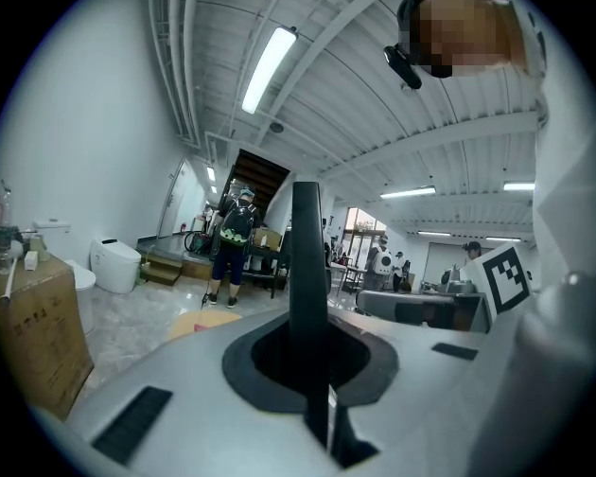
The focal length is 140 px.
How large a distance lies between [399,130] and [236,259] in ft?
9.122

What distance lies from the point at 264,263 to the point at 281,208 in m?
1.361

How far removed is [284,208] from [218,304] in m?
2.350

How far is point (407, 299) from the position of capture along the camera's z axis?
10.4cm

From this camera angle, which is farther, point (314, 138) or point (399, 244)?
point (399, 244)

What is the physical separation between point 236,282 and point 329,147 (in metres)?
2.632

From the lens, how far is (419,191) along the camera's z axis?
2.074 m

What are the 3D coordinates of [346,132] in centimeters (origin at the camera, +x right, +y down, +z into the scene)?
(73.1, -161.5, 180.8)

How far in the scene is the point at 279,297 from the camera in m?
2.479

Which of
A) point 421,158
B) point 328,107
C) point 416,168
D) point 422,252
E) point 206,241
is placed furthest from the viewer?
point 422,252

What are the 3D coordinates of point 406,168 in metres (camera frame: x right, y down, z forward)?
(1.976, -1.280, 2.062)

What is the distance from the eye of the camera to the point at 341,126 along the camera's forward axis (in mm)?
1709

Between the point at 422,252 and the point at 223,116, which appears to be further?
the point at 422,252

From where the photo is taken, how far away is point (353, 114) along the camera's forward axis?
1.431 metres

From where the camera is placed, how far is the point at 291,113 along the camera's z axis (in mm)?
1676

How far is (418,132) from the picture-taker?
1261 mm

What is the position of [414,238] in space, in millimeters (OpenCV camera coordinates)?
(4685, -9, 4739)

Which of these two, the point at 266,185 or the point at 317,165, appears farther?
the point at 266,185

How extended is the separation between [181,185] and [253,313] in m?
3.807

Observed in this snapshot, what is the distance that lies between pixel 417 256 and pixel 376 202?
302.5cm

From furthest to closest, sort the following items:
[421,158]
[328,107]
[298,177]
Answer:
[298,177] > [421,158] > [328,107]

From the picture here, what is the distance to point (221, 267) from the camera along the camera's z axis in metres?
1.682

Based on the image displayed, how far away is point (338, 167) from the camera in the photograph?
2.722m
